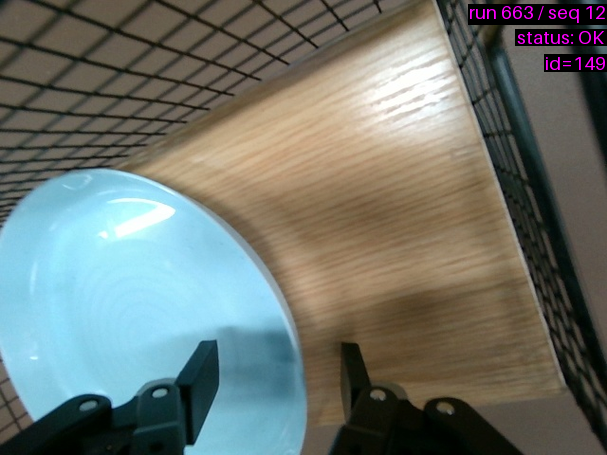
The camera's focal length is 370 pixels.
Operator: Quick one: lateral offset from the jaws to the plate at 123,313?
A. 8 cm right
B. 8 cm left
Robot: B
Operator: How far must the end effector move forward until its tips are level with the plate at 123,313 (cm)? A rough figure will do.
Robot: 3 cm
